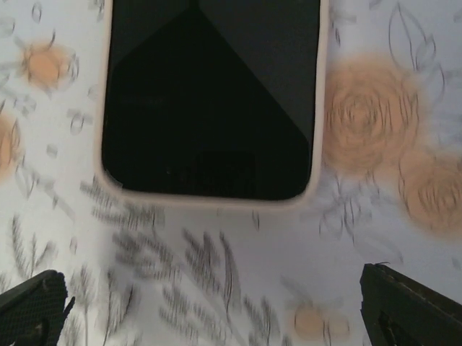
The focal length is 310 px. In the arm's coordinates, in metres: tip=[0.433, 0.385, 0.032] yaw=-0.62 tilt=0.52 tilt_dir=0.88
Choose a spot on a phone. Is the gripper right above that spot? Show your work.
Phone: pixel (209, 126)
Going straight down, the gripper lands at: (215, 271)
Error right in the image: about -0.001 m
Error up in the image: about 0.051 m
Image right, in the arm's axes = (cos(yaw), sin(yaw)) = (cos(-0.62), sin(-0.62)) = (0.814, -0.581)
Image up, in the arm's axes = (-sin(yaw), cos(yaw)) = (0.581, 0.814)
Move = error right * image right + error up * image up = -0.001 * (0.814, -0.581) + 0.051 * (0.581, 0.814) = (0.029, 0.042) m
Target = tip + move = (0.433, 0.385) + (0.029, 0.042) = (0.462, 0.427) m
Distance to move = sqrt(0.029^2 + 0.042^2) = 0.051 m
Lined up (within 0.02 m)? 0.051 >= 0.02, so no
